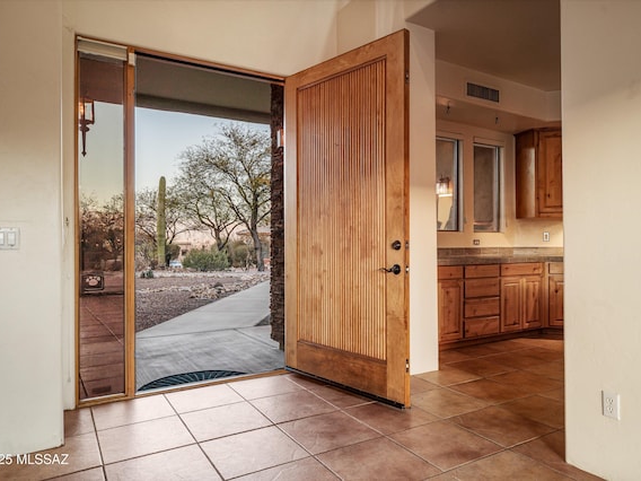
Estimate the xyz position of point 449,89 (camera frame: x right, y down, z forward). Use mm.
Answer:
(1237, -1442, 4480)

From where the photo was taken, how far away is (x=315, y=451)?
2.37 m

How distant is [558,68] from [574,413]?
383cm

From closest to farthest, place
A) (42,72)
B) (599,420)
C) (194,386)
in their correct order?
(599,420) < (42,72) < (194,386)

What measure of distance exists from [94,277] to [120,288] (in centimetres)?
18

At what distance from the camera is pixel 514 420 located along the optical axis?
2777 millimetres

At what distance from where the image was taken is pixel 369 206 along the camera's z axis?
3.16 metres

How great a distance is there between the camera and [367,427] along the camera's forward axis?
2672mm

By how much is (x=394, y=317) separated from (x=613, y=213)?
4.59ft

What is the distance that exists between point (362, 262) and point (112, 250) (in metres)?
1.69

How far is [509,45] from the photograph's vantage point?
4136 millimetres

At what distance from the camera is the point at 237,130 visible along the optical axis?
7.30m

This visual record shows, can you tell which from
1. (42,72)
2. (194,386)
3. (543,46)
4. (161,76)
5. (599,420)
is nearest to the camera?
(599,420)

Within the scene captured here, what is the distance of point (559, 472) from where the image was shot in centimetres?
212

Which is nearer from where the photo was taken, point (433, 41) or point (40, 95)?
point (40, 95)

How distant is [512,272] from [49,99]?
4548 millimetres

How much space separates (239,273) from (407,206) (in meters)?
5.18

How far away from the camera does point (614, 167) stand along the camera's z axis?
2006 mm

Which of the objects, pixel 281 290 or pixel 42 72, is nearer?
pixel 42 72

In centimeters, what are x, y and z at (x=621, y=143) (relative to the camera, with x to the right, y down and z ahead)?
(128, -41, 198)

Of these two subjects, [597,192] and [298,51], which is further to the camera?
[298,51]

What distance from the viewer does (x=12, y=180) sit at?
94.8 inches

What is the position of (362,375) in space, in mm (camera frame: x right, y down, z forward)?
(287, 912, 3183)
